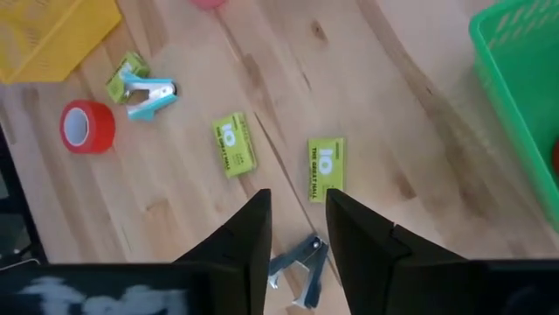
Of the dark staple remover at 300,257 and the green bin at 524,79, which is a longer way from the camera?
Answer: I'd go with the dark staple remover.
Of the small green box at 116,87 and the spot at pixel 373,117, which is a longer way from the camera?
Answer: I'd go with the small green box at 116,87.
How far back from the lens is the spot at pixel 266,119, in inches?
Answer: It's about 10.2 in away.
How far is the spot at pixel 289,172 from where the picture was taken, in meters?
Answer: Roughly 0.252 m from the viewpoint.
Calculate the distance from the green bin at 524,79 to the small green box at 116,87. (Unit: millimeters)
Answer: I'd say 358 mm.
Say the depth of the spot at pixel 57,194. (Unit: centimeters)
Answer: Looks like 36.6 cm.
